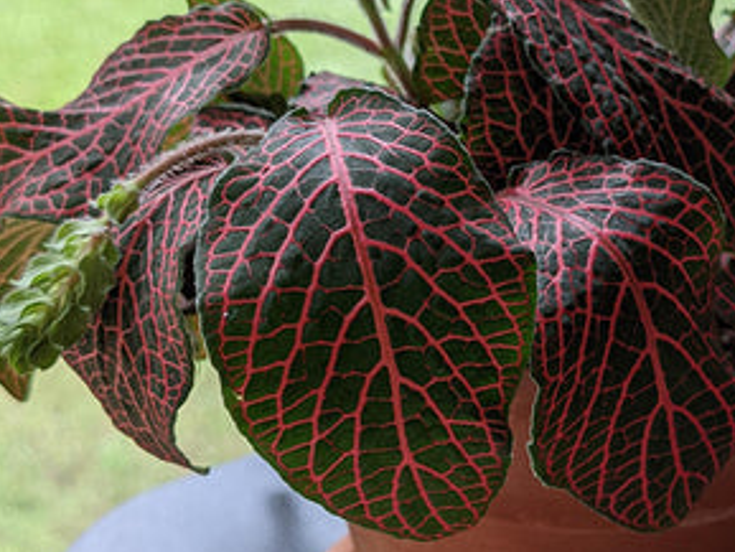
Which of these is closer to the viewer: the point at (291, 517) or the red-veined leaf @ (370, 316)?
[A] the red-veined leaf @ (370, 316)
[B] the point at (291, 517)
[A] the red-veined leaf @ (370, 316)

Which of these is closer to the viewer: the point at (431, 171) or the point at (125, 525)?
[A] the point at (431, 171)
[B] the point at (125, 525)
[A] the point at (431, 171)

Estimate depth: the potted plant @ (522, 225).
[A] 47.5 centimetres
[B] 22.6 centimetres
[A] 47.5 centimetres

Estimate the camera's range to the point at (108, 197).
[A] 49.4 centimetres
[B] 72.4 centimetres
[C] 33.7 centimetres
[A] 49.4 centimetres

